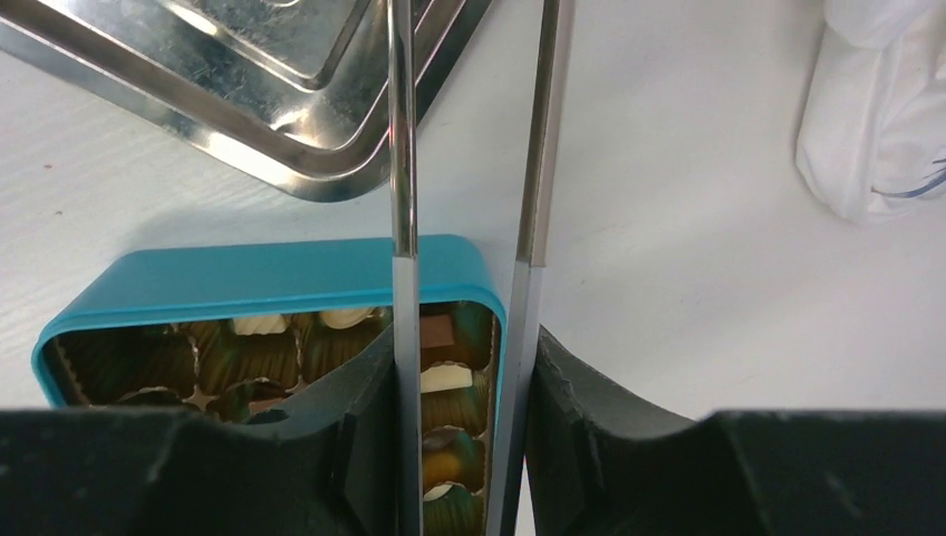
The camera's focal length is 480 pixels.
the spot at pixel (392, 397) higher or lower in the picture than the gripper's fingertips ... lower
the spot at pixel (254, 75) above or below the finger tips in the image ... above
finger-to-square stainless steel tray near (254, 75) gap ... 138 mm
